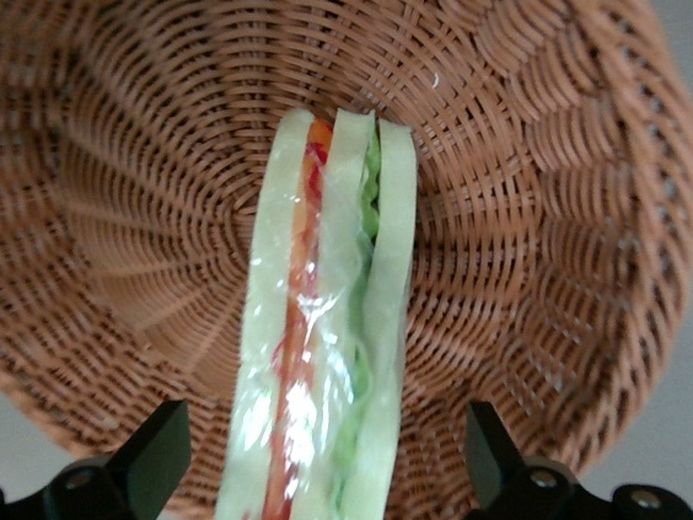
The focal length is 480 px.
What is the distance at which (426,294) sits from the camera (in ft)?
0.665

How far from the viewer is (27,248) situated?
23.1cm

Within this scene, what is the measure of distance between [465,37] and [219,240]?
0.429 feet

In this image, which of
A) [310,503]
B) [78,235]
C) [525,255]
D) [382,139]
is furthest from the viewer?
[78,235]

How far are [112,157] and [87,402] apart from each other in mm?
124

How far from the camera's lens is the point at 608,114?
0.429 ft

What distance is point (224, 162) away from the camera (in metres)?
0.201

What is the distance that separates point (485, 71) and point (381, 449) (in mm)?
130

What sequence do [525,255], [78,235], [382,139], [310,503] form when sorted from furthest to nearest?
1. [78,235]
2. [525,255]
3. [382,139]
4. [310,503]

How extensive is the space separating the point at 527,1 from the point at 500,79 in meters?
0.039

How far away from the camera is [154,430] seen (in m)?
0.130

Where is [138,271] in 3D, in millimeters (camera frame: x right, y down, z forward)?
(-101, 5, 236)

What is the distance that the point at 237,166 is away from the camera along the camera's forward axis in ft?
0.658

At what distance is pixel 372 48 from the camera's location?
0.172 metres

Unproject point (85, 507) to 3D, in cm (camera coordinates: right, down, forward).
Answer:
(-5.3, 5.0, 9.9)

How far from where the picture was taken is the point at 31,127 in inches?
8.31

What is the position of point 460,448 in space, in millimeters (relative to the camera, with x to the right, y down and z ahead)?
(51, 84, 212)

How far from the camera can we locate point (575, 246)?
0.551 ft

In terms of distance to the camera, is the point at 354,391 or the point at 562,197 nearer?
the point at 354,391

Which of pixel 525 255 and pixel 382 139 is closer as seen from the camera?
pixel 382 139

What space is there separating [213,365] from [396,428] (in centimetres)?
13.7

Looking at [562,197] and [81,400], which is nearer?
[562,197]

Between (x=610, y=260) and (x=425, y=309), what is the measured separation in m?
0.077
